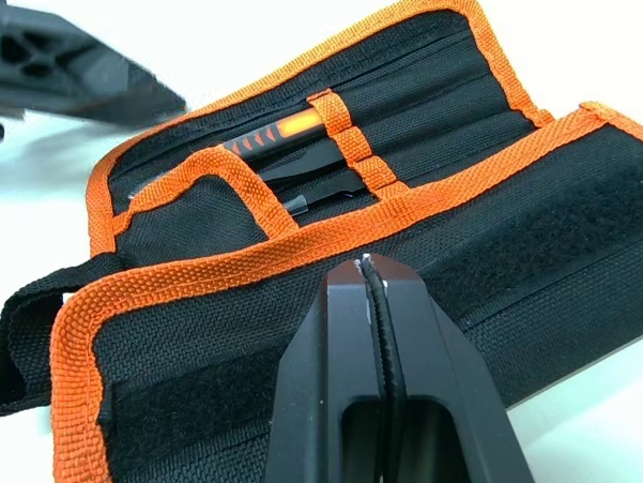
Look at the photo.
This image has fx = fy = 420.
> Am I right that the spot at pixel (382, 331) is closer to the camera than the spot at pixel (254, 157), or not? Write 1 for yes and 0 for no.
1
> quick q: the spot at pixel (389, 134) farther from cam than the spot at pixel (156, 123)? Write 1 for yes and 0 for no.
0
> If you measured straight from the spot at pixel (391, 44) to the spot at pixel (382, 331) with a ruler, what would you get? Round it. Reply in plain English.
Roughly 0.14 m.
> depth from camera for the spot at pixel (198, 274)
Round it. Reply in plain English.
Looks like 0.10 m.
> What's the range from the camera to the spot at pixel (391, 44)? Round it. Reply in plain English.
Maybe 0.16 m.
